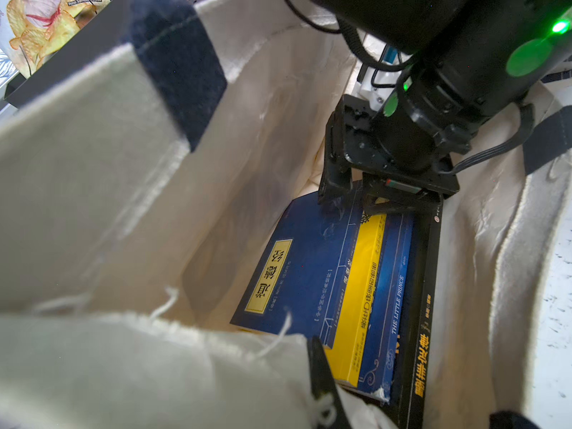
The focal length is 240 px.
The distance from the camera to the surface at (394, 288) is 18.5 cm.
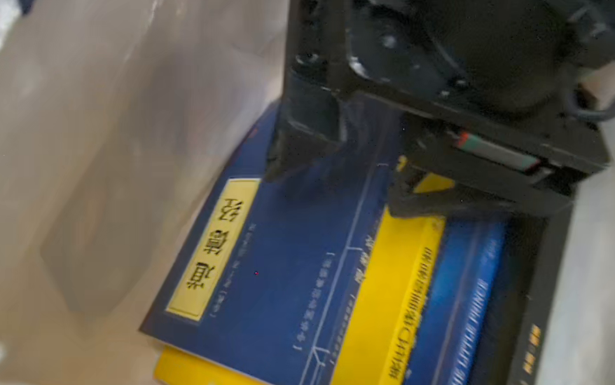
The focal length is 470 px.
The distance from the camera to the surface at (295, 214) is 25.8 cm.
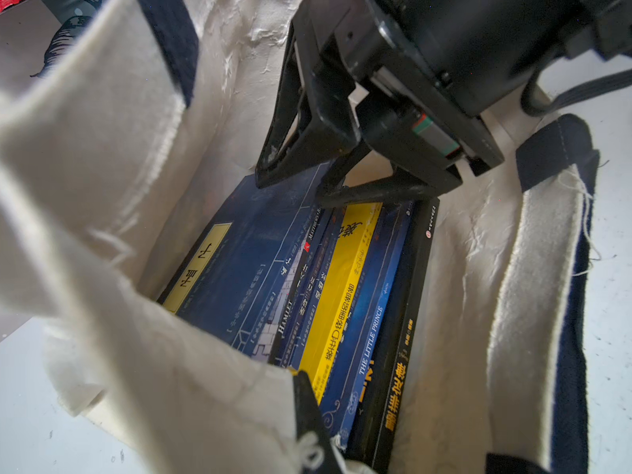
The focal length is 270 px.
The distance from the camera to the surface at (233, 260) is 20.5 cm.
